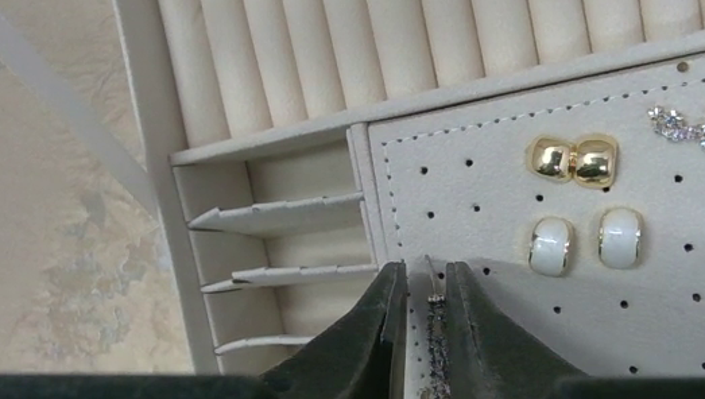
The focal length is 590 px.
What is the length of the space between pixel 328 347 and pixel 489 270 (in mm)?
67

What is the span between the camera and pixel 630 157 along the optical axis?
13.0 centimetres

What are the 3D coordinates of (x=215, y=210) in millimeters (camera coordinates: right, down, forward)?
(-40, 4, 183)

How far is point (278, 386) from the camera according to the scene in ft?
0.247

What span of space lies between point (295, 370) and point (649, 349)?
9.2 centimetres

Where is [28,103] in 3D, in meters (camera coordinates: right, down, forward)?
(-0.164, -0.049, 0.324)

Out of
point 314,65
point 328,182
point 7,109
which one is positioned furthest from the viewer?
point 7,109

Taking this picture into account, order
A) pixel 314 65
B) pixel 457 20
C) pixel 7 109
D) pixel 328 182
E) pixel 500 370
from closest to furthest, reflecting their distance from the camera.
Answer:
pixel 500 370 < pixel 457 20 < pixel 314 65 < pixel 328 182 < pixel 7 109

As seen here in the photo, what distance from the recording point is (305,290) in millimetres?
208

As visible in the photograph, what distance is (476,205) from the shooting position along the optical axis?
0.484 feet

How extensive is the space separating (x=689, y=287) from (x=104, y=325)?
287 millimetres

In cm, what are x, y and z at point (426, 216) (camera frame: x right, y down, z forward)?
(2.0, 0.4, 15.3)

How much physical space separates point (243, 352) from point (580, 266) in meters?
0.109

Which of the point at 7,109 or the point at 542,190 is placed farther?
the point at 7,109

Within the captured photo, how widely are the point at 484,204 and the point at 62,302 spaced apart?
0.270 m

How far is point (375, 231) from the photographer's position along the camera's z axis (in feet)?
0.521

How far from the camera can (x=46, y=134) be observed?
321 millimetres

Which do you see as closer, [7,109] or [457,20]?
[457,20]

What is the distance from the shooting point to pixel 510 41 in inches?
5.72

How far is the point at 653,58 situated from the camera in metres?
0.124

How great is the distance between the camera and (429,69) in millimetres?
157

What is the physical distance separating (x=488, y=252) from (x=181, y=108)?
0.106 meters

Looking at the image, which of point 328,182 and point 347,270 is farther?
point 328,182
